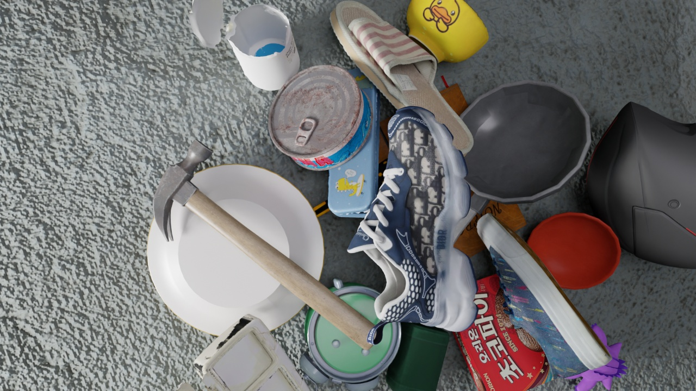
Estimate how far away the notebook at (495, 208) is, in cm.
72.1
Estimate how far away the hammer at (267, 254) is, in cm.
61.5
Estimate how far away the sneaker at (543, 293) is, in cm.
66.4
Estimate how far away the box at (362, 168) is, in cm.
64.9
